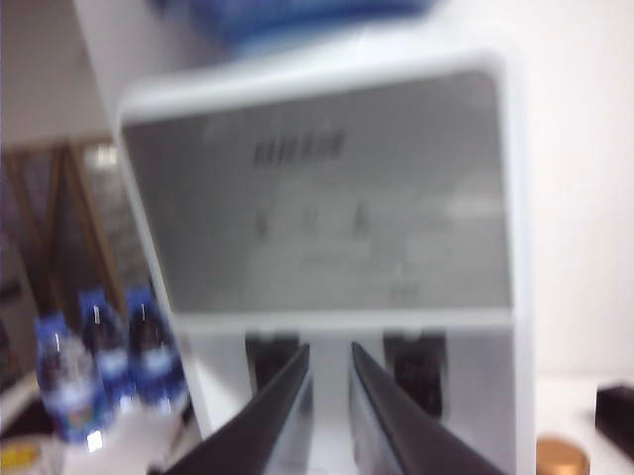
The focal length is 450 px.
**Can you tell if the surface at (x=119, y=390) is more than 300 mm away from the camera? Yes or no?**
yes

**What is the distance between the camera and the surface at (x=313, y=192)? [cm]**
27 cm

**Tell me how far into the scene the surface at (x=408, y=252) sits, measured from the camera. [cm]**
27 cm

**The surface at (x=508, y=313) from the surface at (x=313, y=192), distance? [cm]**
14 cm

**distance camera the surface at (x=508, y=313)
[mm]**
269 mm

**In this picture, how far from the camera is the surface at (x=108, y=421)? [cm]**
57 cm

